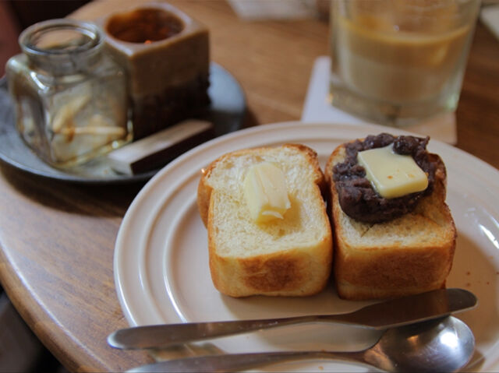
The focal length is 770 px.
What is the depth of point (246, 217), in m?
0.369
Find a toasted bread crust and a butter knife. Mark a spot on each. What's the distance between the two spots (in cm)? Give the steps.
Toasted bread crust: at (392, 253), depth ≈ 34.7 cm
Butter knife: at (357, 317), depth ≈ 34.2 cm
Offset in the image plane ≈ 3.2 cm
Depth offset = 34.7 - 34.2 = 0.5 cm
Total distance = √(offset in the image plane² + depth offset²) = √(3.2² + 0.5²) = 3.2 cm
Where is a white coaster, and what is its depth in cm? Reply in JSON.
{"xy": [336, 115], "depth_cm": 50.3}
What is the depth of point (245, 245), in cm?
35.5
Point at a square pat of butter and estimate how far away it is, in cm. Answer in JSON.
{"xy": [392, 172], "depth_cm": 35.5}
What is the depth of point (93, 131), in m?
0.454
